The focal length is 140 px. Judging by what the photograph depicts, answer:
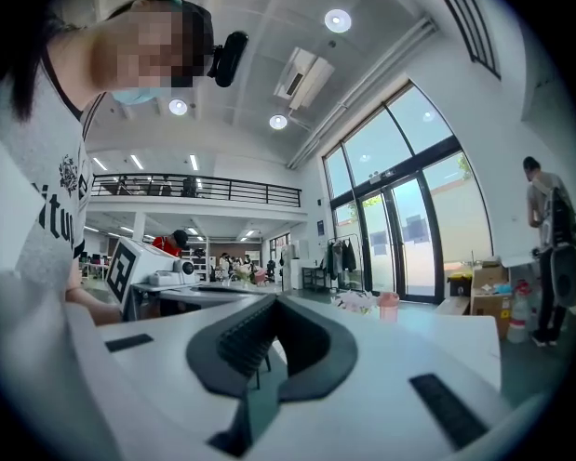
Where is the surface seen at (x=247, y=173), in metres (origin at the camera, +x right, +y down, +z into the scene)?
(-1.387, -2.012, 4.597)

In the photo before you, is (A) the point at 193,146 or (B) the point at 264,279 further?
(B) the point at 264,279

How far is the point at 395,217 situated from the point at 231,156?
5.24m

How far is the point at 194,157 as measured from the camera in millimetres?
4115

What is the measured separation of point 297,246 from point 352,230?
2151mm

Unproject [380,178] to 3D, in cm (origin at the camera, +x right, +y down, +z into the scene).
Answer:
(209.6, -116.0, 279.4)

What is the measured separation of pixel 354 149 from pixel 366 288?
366.7 centimetres

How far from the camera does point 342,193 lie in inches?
151.36

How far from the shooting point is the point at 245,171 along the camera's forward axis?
14.993 feet

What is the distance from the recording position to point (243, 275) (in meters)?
1.25

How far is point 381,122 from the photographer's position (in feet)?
8.49

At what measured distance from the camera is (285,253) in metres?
5.29

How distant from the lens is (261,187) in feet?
15.49

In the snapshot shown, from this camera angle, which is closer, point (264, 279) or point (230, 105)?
point (230, 105)

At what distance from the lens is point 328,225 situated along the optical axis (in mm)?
4105

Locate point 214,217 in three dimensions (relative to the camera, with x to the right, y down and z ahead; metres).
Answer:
(-2.189, -0.377, 3.871)

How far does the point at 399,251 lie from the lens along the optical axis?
2.44m

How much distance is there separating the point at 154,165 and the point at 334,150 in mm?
6702

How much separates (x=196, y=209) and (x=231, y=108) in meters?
3.33

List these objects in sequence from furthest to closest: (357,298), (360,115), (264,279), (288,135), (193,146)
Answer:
1. (264,279)
2. (288,135)
3. (193,146)
4. (360,115)
5. (357,298)

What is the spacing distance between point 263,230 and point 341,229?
11.382ft

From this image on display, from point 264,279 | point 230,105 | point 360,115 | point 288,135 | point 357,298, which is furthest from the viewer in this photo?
point 264,279

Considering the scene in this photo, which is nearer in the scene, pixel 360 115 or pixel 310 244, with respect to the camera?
pixel 360 115
